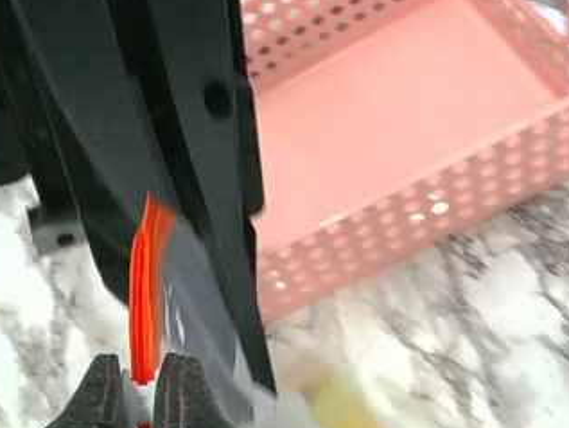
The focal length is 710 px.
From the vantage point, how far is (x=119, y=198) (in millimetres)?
176

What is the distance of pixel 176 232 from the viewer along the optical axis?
176mm

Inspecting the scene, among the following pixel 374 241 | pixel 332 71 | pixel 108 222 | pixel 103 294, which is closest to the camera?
pixel 108 222

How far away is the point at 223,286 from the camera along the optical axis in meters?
0.178

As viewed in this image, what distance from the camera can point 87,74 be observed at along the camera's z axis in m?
0.172

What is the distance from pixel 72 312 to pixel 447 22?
1.158ft

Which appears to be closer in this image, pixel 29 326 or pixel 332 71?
pixel 29 326

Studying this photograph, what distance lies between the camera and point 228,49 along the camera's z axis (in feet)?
0.602

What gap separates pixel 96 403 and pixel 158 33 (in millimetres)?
101

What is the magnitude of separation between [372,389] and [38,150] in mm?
277

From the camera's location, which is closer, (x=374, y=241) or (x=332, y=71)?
(x=374, y=241)

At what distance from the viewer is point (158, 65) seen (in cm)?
18.1

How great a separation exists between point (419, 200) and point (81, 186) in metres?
0.246

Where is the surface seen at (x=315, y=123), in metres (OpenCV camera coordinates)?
(0.021, -0.067, 0.544)

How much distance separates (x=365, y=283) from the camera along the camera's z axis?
1.503 ft

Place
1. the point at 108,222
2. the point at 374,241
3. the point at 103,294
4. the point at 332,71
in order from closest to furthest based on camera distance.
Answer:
1. the point at 108,222
2. the point at 374,241
3. the point at 103,294
4. the point at 332,71

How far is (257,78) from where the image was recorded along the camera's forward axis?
0.564 m

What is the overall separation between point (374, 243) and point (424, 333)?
6.1cm

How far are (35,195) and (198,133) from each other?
466 millimetres

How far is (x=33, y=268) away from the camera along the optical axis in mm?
556

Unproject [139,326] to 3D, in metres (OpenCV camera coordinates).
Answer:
(-0.030, 0.023, 0.141)

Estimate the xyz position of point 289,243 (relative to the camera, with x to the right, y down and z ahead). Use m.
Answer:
(0.002, 0.017, 0.395)

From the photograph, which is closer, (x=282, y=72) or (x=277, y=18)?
(x=277, y=18)
